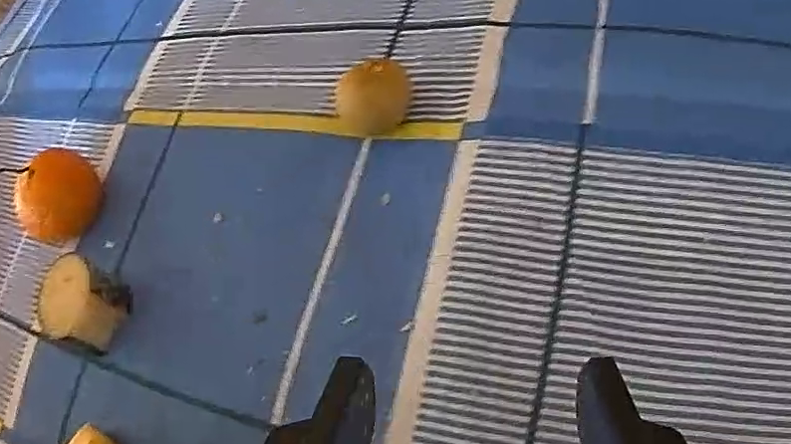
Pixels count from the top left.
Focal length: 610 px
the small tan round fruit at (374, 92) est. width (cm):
2.6
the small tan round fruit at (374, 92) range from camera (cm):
20.1
